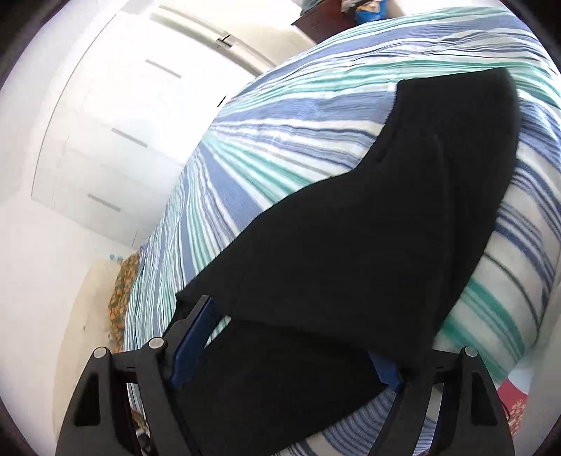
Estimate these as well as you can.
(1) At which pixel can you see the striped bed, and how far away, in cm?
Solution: (267, 147), 37.6 centimetres
